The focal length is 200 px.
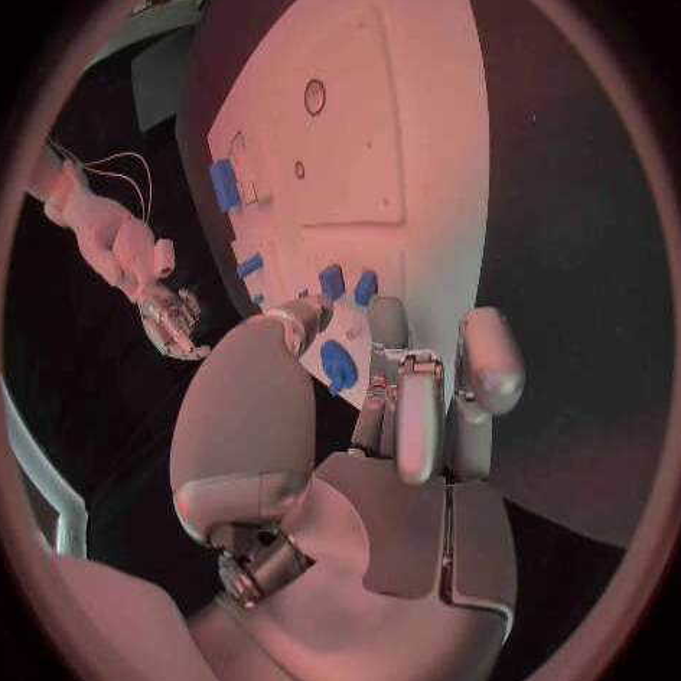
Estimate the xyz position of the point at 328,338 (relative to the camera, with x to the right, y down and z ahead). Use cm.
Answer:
(-1.6, -0.2, 24.8)

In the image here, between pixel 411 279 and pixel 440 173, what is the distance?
6.0 centimetres

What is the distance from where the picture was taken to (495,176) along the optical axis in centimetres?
6.5

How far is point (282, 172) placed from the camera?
150mm

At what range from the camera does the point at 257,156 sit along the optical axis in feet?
0.502

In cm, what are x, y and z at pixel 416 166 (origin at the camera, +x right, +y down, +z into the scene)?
(4.3, -8.0, 8.9)

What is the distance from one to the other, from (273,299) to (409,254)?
230 mm

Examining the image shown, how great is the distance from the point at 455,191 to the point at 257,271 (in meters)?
0.285

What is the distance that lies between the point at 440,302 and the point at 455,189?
6.0 centimetres

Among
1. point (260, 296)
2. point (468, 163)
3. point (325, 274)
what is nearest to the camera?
point (468, 163)

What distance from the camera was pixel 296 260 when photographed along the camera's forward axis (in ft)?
0.673

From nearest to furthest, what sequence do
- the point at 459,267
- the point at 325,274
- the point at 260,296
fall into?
1. the point at 459,267
2. the point at 325,274
3. the point at 260,296

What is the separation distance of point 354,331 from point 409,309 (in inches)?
2.31

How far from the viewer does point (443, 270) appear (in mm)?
110

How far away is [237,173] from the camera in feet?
0.618

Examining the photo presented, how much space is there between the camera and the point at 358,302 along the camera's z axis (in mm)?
140

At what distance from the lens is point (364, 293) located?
13.6cm

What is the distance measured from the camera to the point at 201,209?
40.6 cm

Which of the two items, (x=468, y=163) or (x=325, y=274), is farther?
(x=325, y=274)

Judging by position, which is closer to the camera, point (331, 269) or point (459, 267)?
point (459, 267)

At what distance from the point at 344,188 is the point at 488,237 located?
0.313 feet

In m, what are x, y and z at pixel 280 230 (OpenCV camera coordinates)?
(-0.068, -0.100, 0.200)
